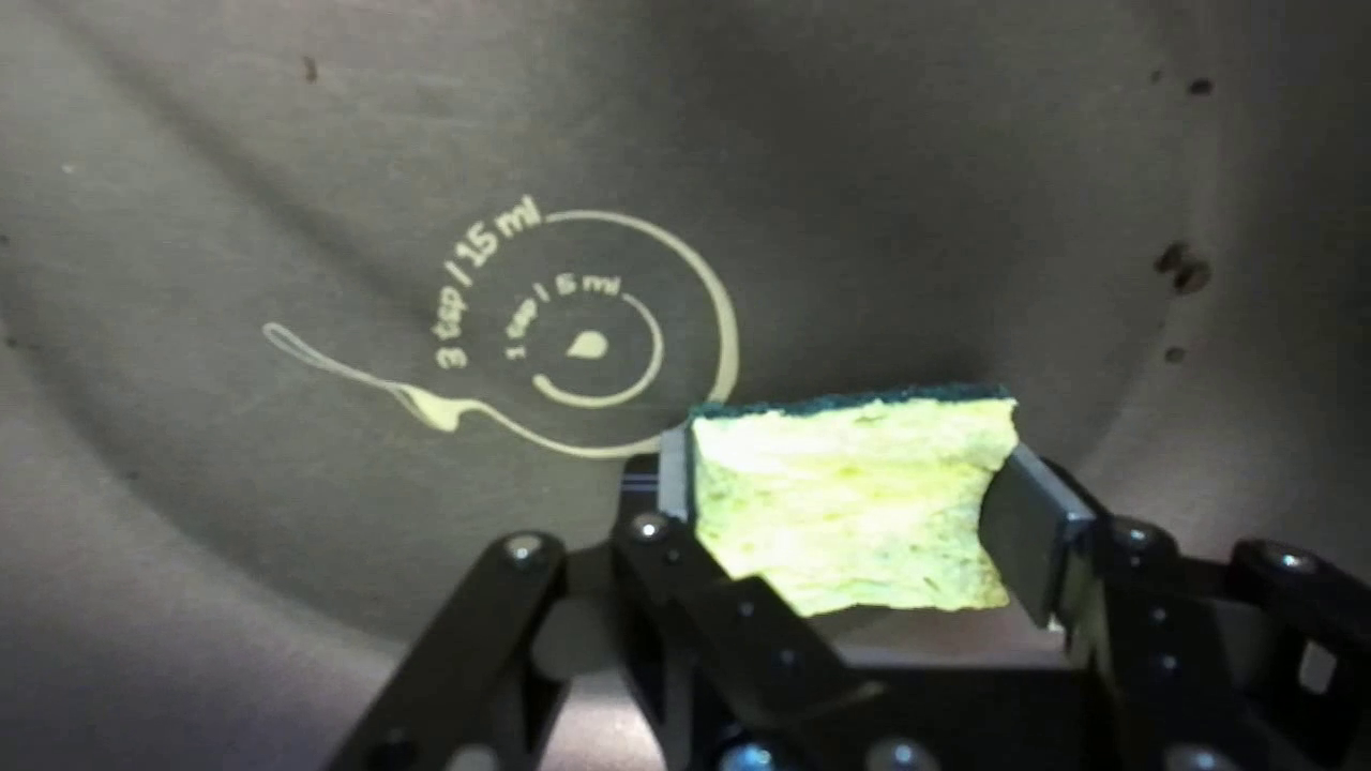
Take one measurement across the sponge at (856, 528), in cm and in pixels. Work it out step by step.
Real size: about 4.3 cm
Edge pixels: (851, 399), (860, 605)
Apparent size = sqrt((860 - 851)^2 + (605 - 399)^2) = 206 px
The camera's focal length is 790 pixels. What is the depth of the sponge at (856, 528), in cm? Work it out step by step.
Depth = focal length * real size / apparent size = 790 * 4.3 / 206 = 16.5 cm
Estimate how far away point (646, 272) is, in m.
0.147
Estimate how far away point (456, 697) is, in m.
0.088
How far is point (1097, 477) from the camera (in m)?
0.170
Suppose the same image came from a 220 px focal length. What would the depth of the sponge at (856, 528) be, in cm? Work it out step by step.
Depth = focal length * real size / apparent size = 220 * 4.3 / 206 = 4.6 cm
